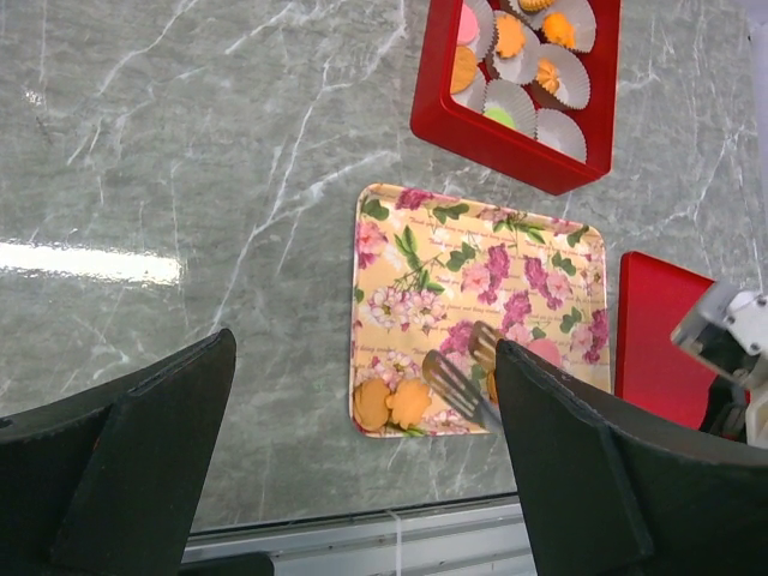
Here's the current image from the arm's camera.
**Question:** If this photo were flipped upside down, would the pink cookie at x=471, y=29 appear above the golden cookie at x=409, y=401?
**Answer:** No

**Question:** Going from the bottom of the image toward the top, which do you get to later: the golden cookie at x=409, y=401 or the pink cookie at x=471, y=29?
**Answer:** The pink cookie

